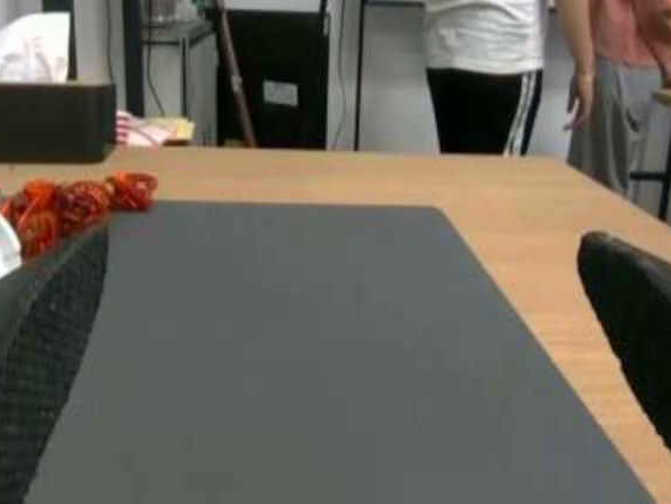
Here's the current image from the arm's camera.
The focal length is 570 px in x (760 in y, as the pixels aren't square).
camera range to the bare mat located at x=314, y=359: 35.7 centimetres
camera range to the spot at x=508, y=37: 162.1 centimetres
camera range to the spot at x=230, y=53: 270.2 centimetres
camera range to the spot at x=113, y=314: 38.6 centimetres
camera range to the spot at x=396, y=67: 287.9 centimetres
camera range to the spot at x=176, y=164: 74.4 centimetres
